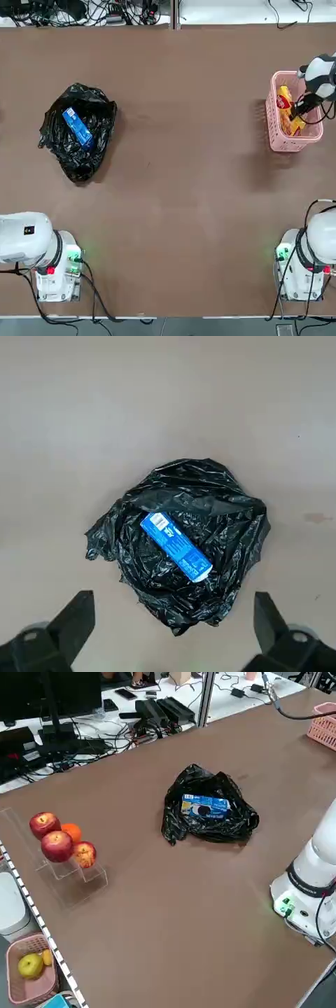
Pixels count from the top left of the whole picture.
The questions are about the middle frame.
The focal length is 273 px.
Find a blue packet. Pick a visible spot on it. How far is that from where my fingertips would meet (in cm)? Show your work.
Where the fingertips would meet: pixel (175, 596), depth ≈ 15.6 cm
Blue packet: pixel (175, 547), depth ≈ 58.3 cm
Ahead = object depth - fingertip depth = 58.3 - 15.6 = 42.7 cm
Right of the fingertips ≈ -2.2 cm
Down from the fingertips ≈ 3.5 cm
Distance = √(ahead² + right² + down²) = √(42.7² + (-2.2)² + 3.5²) = 42.9 cm
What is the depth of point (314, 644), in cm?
9.3
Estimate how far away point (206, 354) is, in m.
0.570
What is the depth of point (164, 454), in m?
0.606
